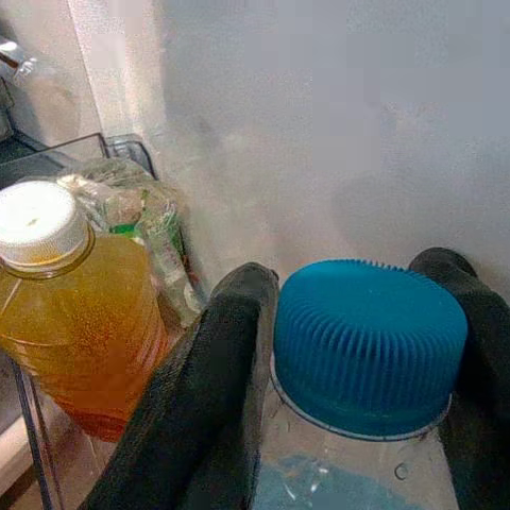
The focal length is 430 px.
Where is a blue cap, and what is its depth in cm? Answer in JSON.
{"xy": [370, 335], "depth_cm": 6.3}
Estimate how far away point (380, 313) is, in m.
0.067
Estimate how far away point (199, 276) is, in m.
0.344
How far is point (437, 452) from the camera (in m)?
0.079
